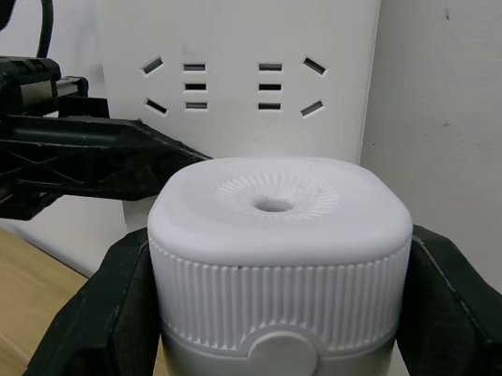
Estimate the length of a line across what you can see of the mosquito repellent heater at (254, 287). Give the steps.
Real size ≈ 4.9 cm
Opposite edges: (156, 287), (403, 287)
Size in the image = 403 − 156 = 247 px
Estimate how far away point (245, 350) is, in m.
0.068
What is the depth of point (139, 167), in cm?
11.5
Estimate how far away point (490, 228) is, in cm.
15.6
